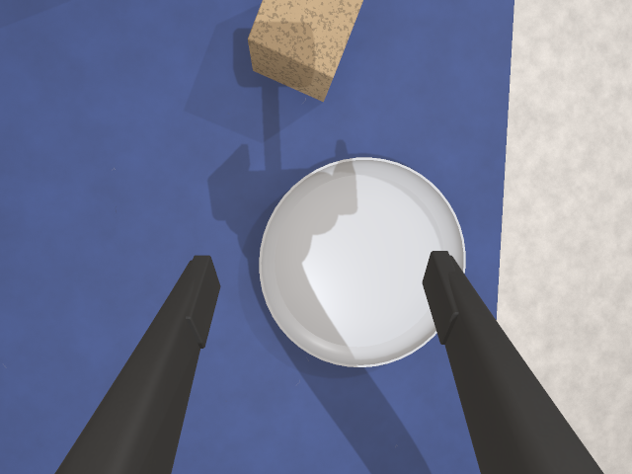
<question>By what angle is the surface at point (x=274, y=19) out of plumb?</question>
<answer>around 90 deg</answer>
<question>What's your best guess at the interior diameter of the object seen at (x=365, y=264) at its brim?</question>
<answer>around 0.228 meters</answer>
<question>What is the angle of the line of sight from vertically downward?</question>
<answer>around 7 deg</answer>
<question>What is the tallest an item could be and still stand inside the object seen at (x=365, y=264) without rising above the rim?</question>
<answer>around 0.018 meters</answer>
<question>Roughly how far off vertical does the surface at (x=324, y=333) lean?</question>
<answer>around 89 deg</answer>
